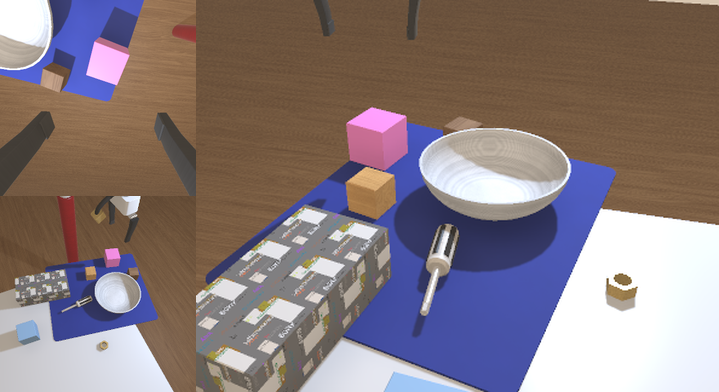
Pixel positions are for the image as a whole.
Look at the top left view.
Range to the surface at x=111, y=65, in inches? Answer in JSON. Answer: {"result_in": 7.0}
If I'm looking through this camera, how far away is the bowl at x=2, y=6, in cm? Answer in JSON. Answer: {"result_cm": 20.7}
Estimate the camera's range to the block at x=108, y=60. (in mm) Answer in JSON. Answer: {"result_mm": 176}
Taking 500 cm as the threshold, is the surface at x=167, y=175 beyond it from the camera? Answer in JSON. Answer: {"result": false}
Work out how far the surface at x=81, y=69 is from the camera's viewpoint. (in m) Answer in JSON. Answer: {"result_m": 0.248}
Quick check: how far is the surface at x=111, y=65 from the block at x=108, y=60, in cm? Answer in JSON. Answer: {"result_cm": 0.8}
